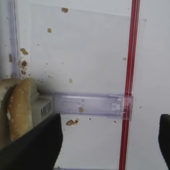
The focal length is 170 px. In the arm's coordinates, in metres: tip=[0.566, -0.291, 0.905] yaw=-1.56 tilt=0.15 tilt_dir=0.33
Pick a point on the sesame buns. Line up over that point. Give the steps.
Sesame buns: pixel (14, 106)
Going straight down, the gripper lands at: (114, 80)
Error right in the picture: about -0.102 m
Error up in the picture: about -0.011 m
Picture right, in the arm's axes = (cos(yaw), sin(yaw)) = (cos(-1.56), sin(-1.56)) = (0.011, -1.000)
Picture up, in the arm's axes = (-sin(yaw), cos(yaw)) = (1.000, 0.011)
Move = error right * picture right + error up * picture up = -0.102 * (0.011, -1.000) + (-0.011) * (1.000, 0.011) = (-0.012, 0.102) m
Target = tip + move = (0.566, -0.291) + (-0.012, 0.102) = (0.554, -0.189) m
Distance to move = sqrt((-0.012)^2 + 0.102^2) = 0.103 m
Already lined up (within 0.02 m)? 0.103 >= 0.02, so no
